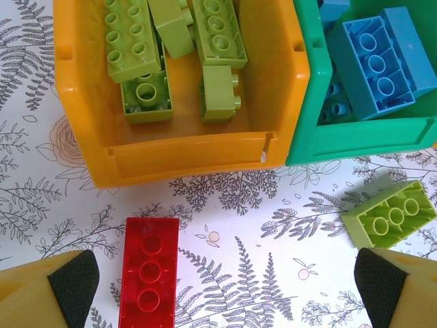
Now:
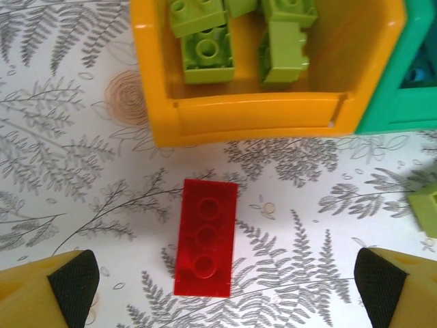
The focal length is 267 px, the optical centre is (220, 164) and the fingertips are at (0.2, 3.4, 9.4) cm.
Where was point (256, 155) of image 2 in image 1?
[200, 187]
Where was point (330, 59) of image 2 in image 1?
[260, 98]
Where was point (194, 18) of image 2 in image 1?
[130, 66]
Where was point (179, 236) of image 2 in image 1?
[123, 272]
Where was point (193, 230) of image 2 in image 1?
[137, 266]
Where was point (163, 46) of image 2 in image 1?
[97, 96]
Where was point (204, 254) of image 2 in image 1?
[148, 288]
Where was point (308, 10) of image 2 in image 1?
[240, 54]
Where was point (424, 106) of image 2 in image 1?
[343, 139]
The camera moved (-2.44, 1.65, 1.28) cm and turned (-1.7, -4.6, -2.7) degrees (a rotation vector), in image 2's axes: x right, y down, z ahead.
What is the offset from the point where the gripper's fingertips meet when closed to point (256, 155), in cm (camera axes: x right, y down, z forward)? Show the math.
In image 1: (200, 187)
Lens distortion: small
Without the rotation = (200, 187) rotated by (1.7, 4.6, 2.7) degrees = (221, 179)
Shift in x = 221 - 256 = -35 px
Pixels from centre = 221 - 220 = 1 px
Depth = (focal length * move right - pixels from centre * move ahead) / shift = (267 * (-2.44) - 1 * 1.28) / (-35) = (-651.48 - 1.28) / (-35) = -652.76 / (-35) = 18.7 cm
Right of the camera = (x - centre x) * depth / focal length = (256 - 220) * 18.7 / 267 = 2.5 cm
Down from the camera = (y - centre y) * depth / focal length = (155 - 164) * 18.7 / 267 = -0.6 cm
Offset = (right, down, depth) - fingertips = (2.5, -0.6, 18.7) - (0.2, 3.4, 9.4) = (2.3, -4.0, 9.3) cm
Is that point where the fingertips would close? no
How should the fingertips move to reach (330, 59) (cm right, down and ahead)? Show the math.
In image 1: (260, 98)
Lens distortion: small
Without the rotation = (260, 98) rotated by (1.7, 4.6, 2.7) degrees = (286, 91)
Shift in x = 286 - 330 = -44 px
Pixels from centre = 286 - 220 = 66 px
Depth = (focal length * move right - pixels from centre * move ahead) / shift = (267 * (-2.44) - 66 * 1.28) / (-44) = (-651.48 - 84.48) / (-44) = -735.96 / (-44) = 16.7 cm
Right of the camera = (x - centre x) * depth / focal length = (330 - 220) * 16.7 / 267 = 6.9 cm
Down from the camera = (y - centre y) * depth / focal length = (59 - 164) * 16.7 / 267 = -6.6 cm
Offset = (right, down, depth) - fingertips = (6.9, -6.6, 16.7) - (0.2, 3.4, 9.4) = (6.7, -10.0, 7.3) cm
Is that point where the fingertips would close? no
